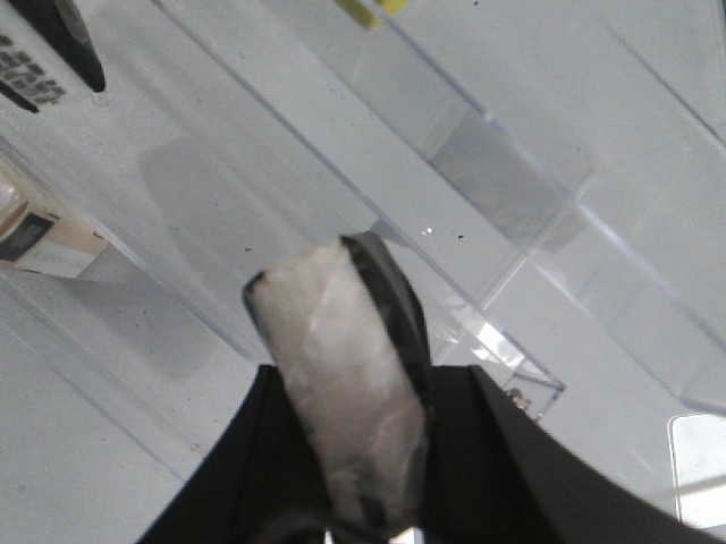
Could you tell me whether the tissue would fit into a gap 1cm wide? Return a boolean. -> False
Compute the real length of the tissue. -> 5cm.
